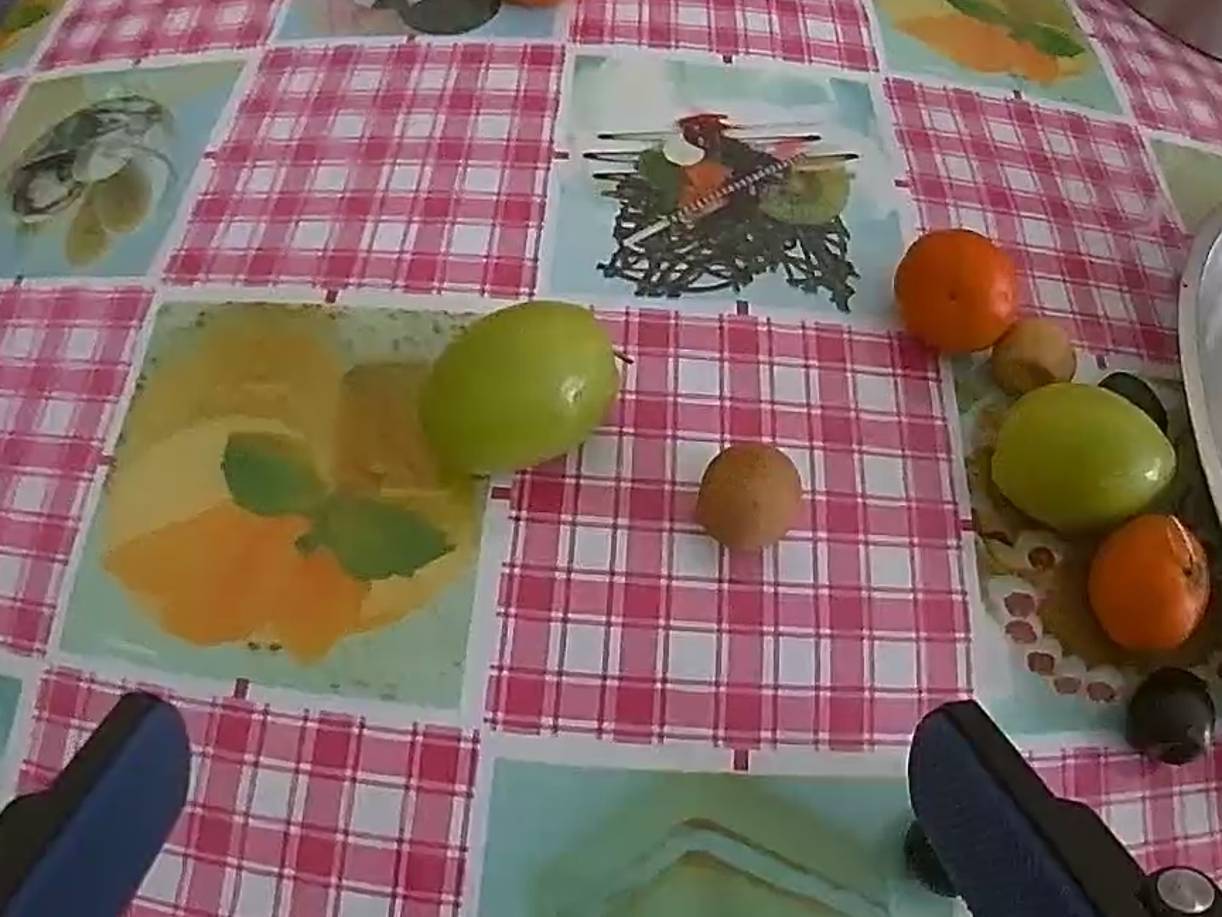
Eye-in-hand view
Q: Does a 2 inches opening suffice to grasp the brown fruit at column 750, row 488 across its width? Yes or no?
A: Yes
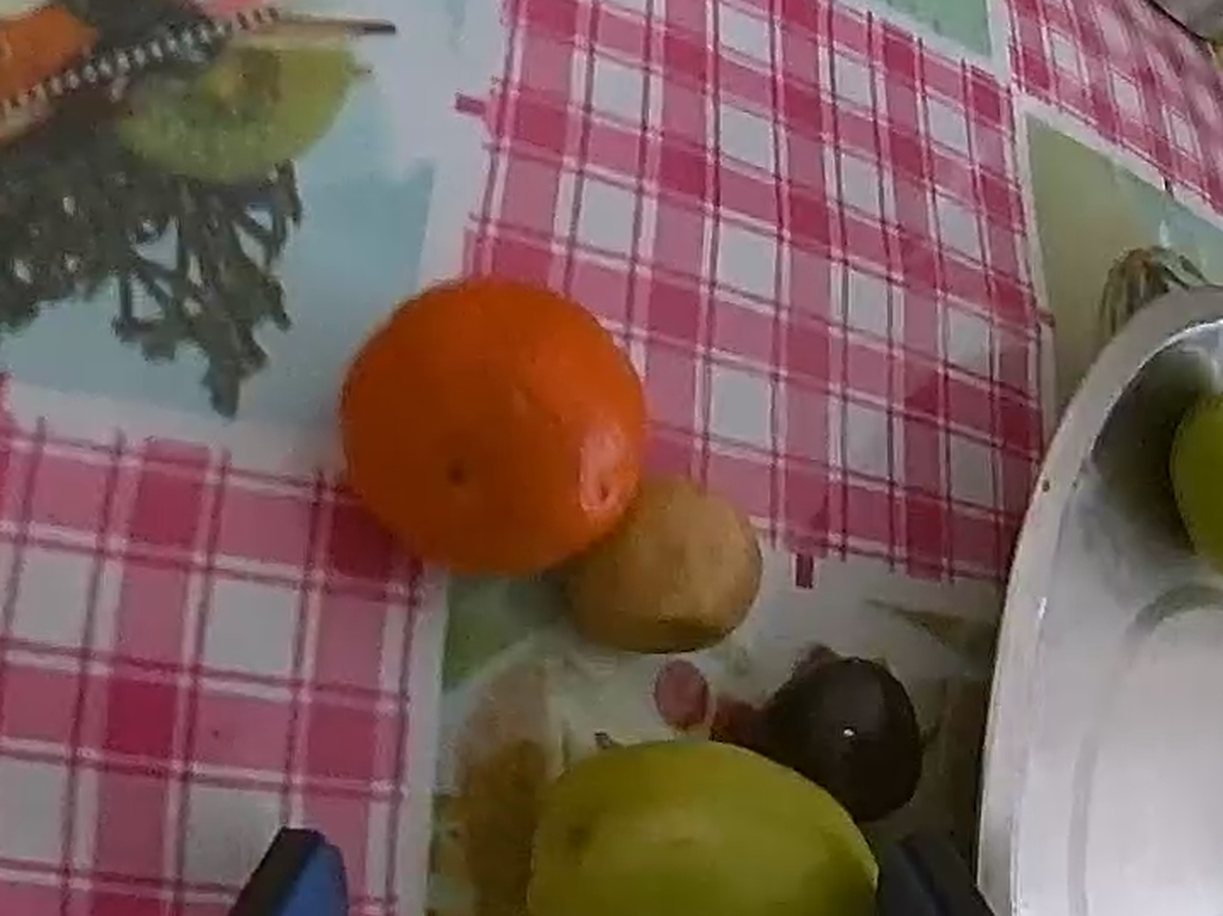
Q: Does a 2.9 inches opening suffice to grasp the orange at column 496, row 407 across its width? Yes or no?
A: Yes
